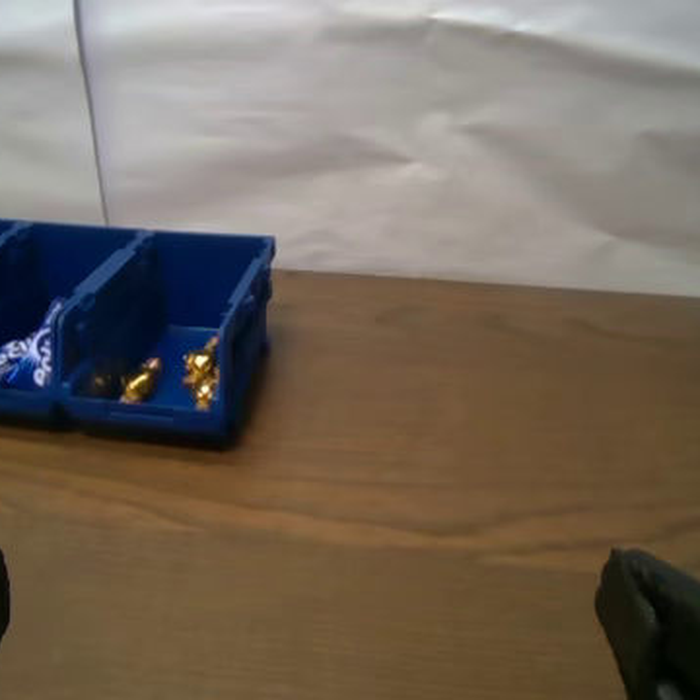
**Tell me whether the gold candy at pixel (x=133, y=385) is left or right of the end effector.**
Left

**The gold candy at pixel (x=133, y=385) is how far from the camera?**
41.9 cm

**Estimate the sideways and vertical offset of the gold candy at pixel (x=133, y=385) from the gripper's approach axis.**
Left by 12.2 cm and down by 14.2 cm

